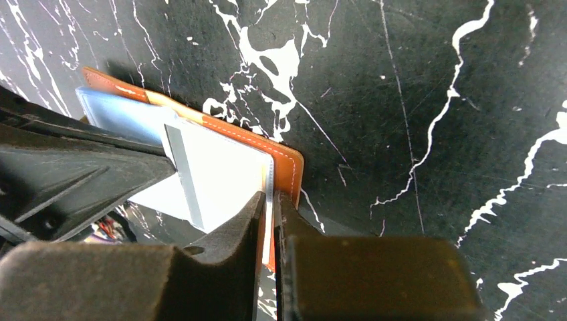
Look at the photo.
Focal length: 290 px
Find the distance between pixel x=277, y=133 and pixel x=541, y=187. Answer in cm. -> Approx. 9.4 cm
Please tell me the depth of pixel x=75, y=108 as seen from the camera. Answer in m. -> Approx. 0.249 m
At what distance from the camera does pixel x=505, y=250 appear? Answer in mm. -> Approx. 102 mm
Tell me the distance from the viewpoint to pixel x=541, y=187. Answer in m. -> Approx. 0.084 m
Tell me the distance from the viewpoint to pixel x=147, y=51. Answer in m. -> Approx. 0.150 m
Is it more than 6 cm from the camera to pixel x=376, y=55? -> Yes
